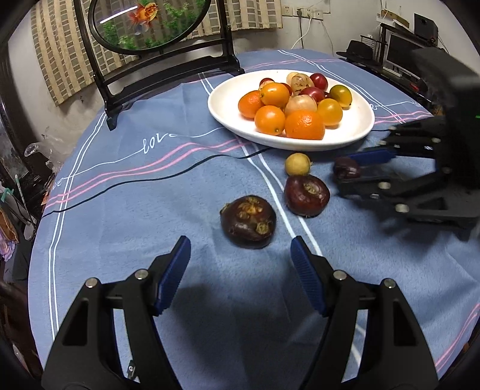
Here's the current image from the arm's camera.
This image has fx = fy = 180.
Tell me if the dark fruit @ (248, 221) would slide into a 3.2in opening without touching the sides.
Yes
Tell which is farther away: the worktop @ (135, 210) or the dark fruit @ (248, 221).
worktop
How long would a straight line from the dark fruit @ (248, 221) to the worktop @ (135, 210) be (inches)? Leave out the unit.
5.0
